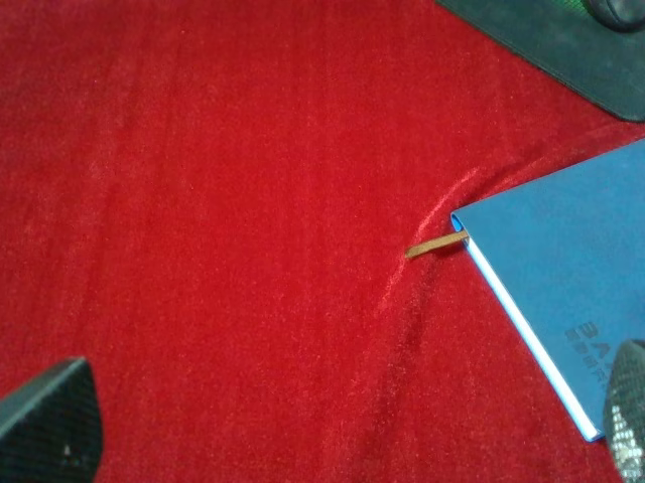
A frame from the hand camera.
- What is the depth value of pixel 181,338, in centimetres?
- 35.5 centimetres
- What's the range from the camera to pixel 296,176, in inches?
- 16.8 inches
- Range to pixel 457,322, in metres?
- 0.360 metres
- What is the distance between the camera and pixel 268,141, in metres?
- 0.446 metres
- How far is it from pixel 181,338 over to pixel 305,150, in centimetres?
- 16.5 centimetres
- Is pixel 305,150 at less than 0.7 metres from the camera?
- Yes
